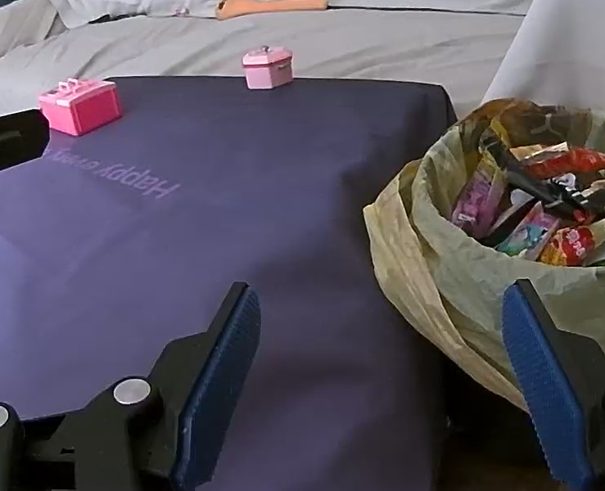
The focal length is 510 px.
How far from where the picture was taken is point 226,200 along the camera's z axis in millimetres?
367

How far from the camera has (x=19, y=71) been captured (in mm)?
1388

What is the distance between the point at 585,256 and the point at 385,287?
0.14 metres

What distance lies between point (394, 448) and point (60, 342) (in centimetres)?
19.9

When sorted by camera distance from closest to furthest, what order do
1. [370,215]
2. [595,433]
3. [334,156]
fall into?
[595,433] → [370,215] → [334,156]

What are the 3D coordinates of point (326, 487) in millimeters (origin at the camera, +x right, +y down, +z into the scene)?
(8, 123, 236)

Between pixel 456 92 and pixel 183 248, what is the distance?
16.59 inches

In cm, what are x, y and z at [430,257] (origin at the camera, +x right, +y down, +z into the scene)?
(7.9, 0.8, 31.1)

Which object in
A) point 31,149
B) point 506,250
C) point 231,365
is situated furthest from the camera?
point 506,250

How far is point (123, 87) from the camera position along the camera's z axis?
0.73 m

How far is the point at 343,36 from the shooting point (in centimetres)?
85.6

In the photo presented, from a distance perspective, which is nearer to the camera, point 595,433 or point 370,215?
point 595,433

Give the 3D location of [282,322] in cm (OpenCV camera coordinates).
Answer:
(-1.1, 4.2, 27.5)

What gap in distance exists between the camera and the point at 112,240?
0.34 metres

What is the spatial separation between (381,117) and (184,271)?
0.26m

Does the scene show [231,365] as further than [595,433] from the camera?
Yes

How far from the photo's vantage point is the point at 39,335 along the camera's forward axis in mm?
264

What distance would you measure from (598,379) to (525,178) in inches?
10.02

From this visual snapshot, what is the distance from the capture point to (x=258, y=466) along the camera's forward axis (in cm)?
22.3

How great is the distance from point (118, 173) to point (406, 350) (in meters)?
0.29

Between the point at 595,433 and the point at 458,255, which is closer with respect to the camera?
the point at 595,433

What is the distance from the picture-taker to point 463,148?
1.281 feet

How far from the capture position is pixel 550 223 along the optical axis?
0.30m
